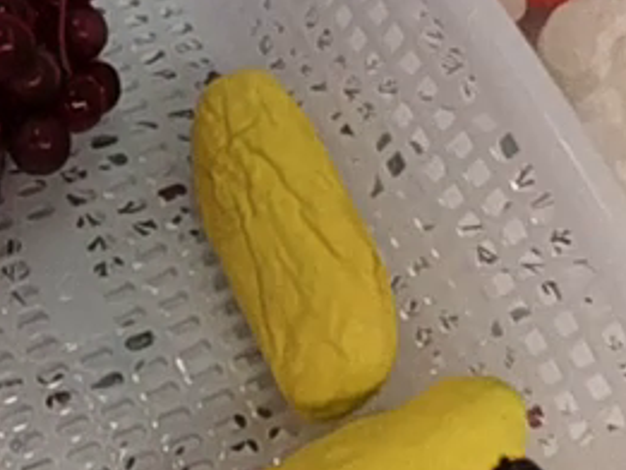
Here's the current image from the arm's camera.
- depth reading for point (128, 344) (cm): 27.3
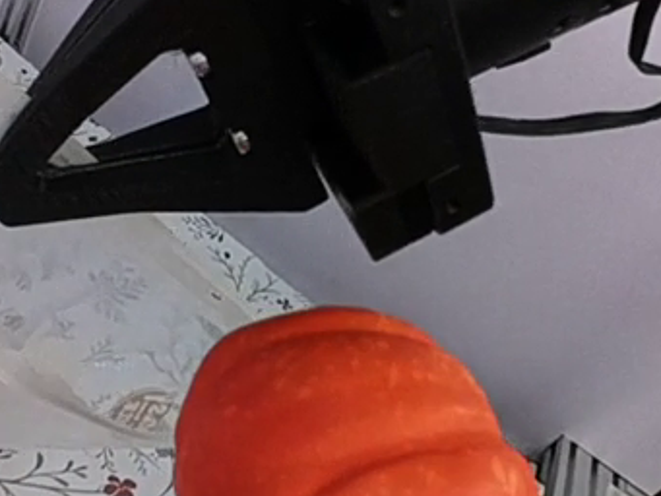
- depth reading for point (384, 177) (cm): 11.7
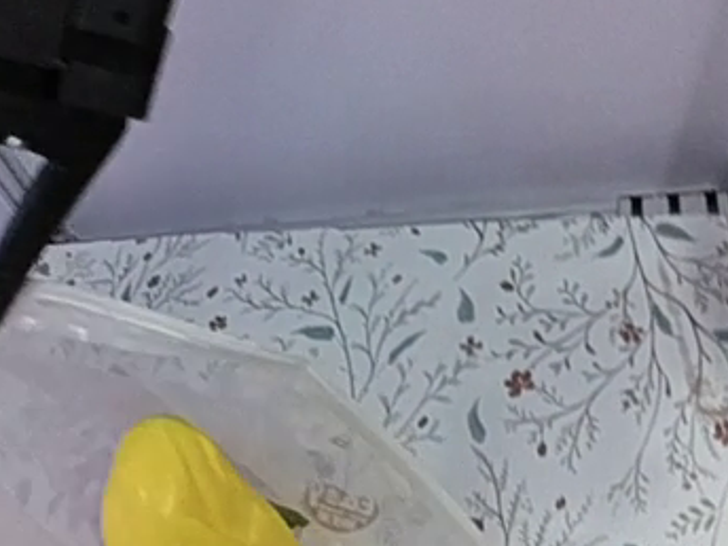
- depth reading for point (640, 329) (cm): 42.8
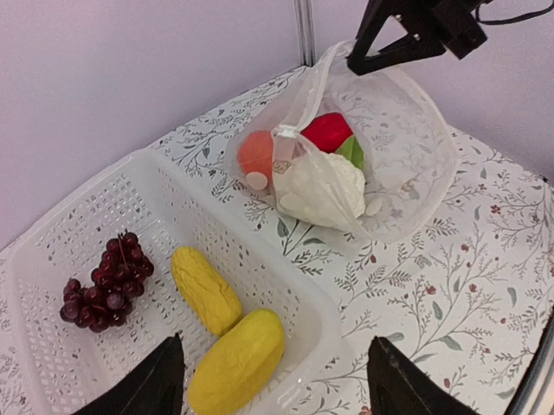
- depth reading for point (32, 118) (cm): 38.2
